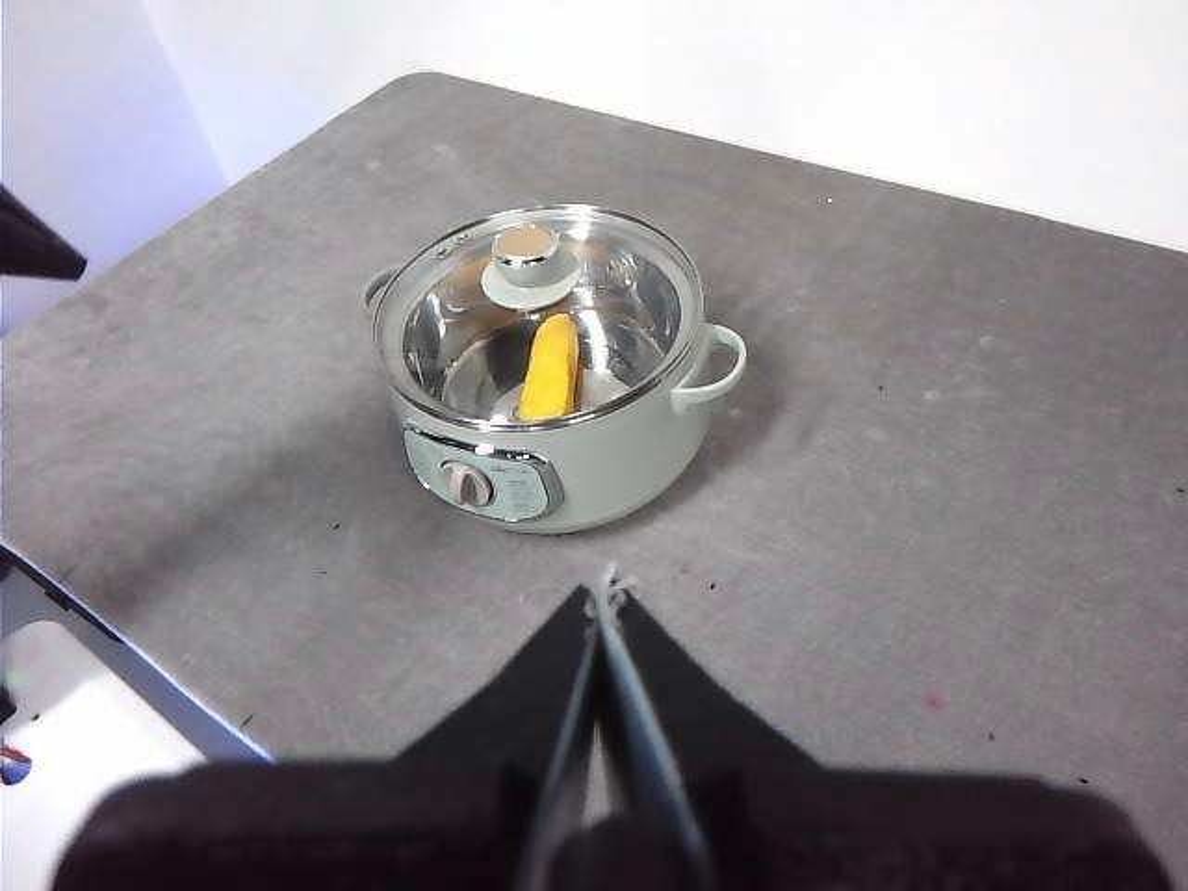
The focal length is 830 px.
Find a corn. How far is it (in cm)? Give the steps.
Location: (552, 368)
Edge pixels: (528, 365), (579, 371)
Span in the image = sqrt((579 - 528)^2 + (371 - 365)^2) = 51 px
Actual span ≈ 4.0 cm
Distance = focal length * actual span / span in the image = 830 * 4.0 / 51 = 65.1 cm
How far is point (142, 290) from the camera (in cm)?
87.3
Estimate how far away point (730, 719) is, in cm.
8.9
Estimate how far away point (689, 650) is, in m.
0.561
